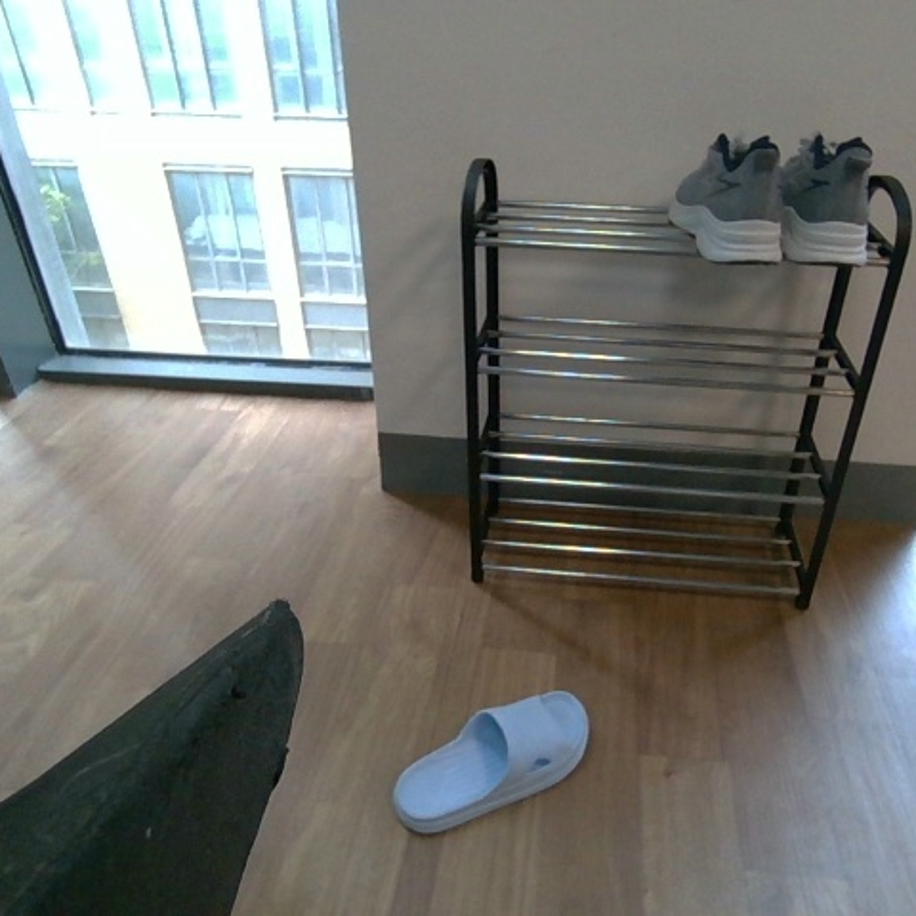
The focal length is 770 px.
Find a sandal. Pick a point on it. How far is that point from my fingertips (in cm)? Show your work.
Where the fingertips would meet: at (602, 628), depth ≈ 10.2 cm
Sandal: at (495, 758), depth ≈ 79.0 cm
Forward = object depth - fingertip depth = 79.0 - 10.2 = 68.8 cm
Right of the fingertips ≈ -5.1 cm
Down from the fingertips ≈ 28.1 cm
Straight-line distance = sqrt(forward^2 + right^2 + down^2) = sqrt(68.8^2 + (-5.1)^2 + 28.1^2) = 74.5 cm
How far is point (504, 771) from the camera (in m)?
0.776
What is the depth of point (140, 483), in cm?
129.8
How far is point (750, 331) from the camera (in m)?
1.097
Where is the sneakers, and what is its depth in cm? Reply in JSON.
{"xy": [777, 197], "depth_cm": 72.9}
